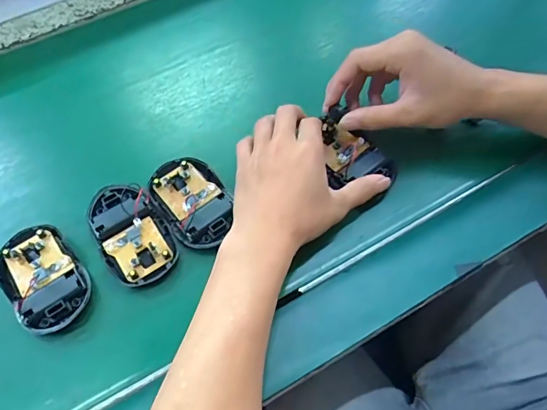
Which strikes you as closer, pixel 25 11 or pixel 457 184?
pixel 457 184

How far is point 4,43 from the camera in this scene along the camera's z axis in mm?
487

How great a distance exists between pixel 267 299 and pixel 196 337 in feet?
0.173

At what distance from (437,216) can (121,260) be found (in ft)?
0.886

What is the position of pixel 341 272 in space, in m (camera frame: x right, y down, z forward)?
(0.055, 0.055, 0.356)

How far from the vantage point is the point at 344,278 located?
35.4 centimetres

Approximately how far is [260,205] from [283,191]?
0.78 inches

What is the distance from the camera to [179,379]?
0.264 m

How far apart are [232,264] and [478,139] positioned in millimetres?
281

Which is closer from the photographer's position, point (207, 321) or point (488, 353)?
point (207, 321)

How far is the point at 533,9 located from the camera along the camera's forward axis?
1.015 meters

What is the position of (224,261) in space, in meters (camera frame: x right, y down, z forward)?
(-0.035, 0.040, 0.301)

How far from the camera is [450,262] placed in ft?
1.189

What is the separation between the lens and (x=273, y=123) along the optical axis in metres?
0.374

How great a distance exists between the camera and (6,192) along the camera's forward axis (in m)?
0.395

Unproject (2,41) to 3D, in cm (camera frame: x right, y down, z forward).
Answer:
(-31.5, -19.0, 48.7)

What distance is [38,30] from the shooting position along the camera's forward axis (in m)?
0.495

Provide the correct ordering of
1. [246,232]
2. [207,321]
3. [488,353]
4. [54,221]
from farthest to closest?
1. [488,353]
2. [54,221]
3. [246,232]
4. [207,321]

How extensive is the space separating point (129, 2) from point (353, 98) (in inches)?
12.26

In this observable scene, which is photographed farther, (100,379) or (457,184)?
(457,184)

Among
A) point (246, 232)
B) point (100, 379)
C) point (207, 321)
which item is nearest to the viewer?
point (207, 321)

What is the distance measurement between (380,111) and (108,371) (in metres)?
0.315

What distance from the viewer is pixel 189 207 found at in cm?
36.8
